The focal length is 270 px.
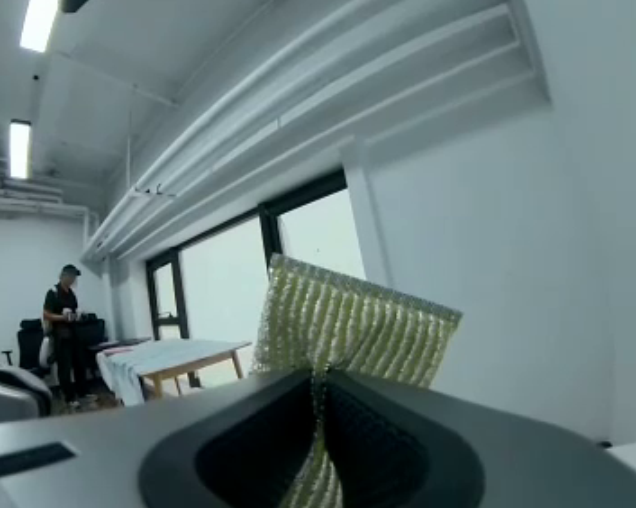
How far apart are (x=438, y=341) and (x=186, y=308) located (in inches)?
130.59

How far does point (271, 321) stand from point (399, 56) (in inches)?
54.65

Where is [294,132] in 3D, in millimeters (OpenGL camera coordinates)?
(-146, 744, -1565)

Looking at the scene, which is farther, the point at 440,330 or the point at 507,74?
the point at 507,74

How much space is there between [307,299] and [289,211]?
1932mm

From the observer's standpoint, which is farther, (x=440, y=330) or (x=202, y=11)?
(x=202, y=11)

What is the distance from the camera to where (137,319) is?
10.771 ft

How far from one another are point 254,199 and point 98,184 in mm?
3511

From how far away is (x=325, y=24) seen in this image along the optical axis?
0.838 meters

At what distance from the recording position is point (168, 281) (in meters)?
3.209

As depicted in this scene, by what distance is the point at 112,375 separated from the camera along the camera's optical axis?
5.348ft

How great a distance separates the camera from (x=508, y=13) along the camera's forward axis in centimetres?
75.9

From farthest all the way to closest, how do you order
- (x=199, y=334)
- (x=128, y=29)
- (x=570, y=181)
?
(x=199, y=334) → (x=128, y=29) → (x=570, y=181)

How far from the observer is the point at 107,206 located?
3.646 meters

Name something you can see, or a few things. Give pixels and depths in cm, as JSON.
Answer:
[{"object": "scrubber", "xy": [354, 321], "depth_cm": 12.0}]

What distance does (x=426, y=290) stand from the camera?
1.183m

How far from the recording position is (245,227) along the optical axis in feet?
7.665

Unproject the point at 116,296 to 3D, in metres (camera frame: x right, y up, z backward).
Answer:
(-3.037, -0.664, -3.562)
